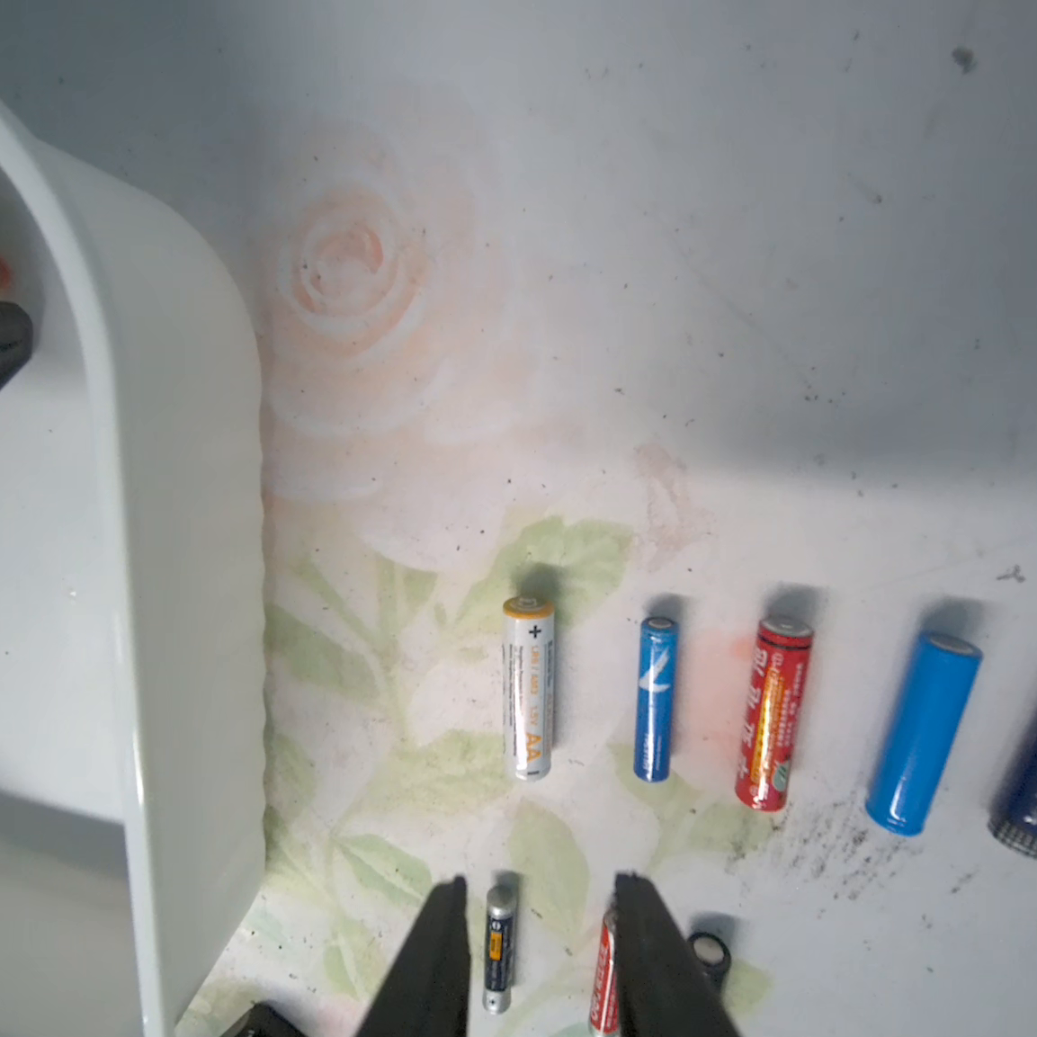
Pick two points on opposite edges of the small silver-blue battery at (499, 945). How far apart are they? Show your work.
Physical size ≈ 4.5 cm
Endpoints: (497, 1014), (501, 884)
Size in the image = √((501 − 497)² + (1014 − 884)²) = 130 px
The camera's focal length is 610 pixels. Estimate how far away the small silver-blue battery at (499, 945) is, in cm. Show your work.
Distance from the camera = focal length × physical size ÷ size in the image = 610 × 4.5 ÷ 130 = 21.1 cm
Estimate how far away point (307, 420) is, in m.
0.172
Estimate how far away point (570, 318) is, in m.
0.153
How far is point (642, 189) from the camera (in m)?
0.143
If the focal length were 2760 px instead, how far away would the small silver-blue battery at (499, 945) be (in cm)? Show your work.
Distance from the camera = focal length × physical size ÷ size in the image = 2760 × 4.5 ÷ 130 = 95.5 cm
